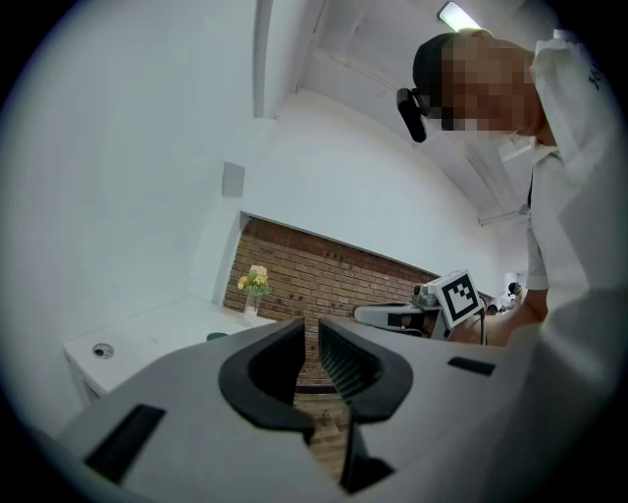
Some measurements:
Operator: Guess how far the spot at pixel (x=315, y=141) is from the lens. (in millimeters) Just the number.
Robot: 1144
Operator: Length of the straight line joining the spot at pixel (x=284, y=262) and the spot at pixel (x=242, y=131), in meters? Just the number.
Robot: 1.009
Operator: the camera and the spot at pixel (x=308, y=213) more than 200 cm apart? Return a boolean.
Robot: False
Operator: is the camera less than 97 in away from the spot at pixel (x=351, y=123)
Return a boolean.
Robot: True
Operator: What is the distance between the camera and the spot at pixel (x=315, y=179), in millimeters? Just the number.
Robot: 1111
